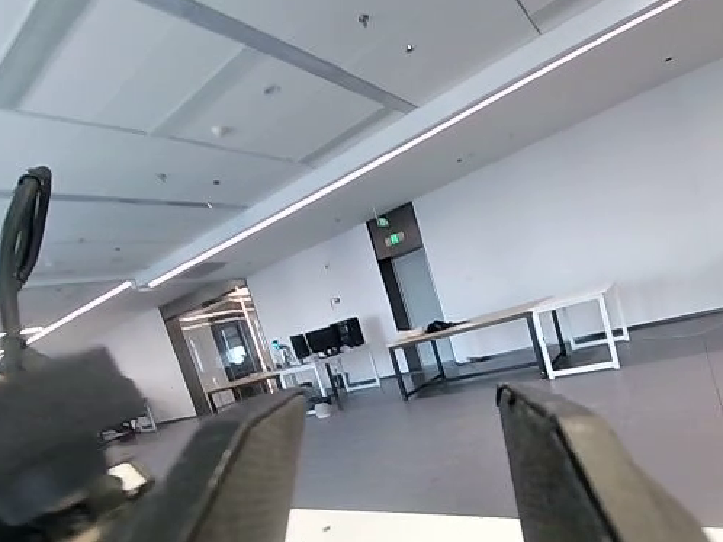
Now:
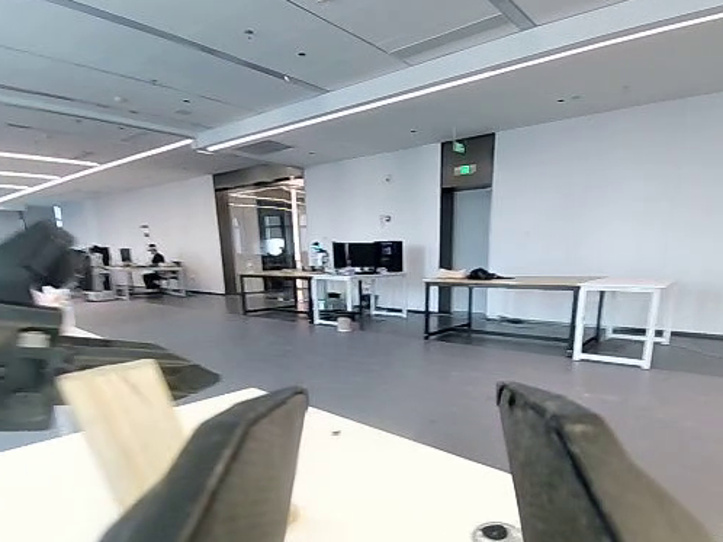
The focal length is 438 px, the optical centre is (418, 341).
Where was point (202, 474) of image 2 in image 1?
on the gripper
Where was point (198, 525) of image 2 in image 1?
on the gripper
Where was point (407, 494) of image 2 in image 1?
out of view
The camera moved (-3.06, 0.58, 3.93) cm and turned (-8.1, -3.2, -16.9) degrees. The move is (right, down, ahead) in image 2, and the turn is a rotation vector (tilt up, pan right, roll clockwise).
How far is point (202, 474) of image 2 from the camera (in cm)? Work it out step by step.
In image 1: it moves with the camera, so can't triangulate
Estimated depth ≈ 6.4 cm
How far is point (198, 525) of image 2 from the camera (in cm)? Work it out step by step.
In image 1: it moves with the camera, so can't triangulate
Estimated depth ≈ 5.9 cm
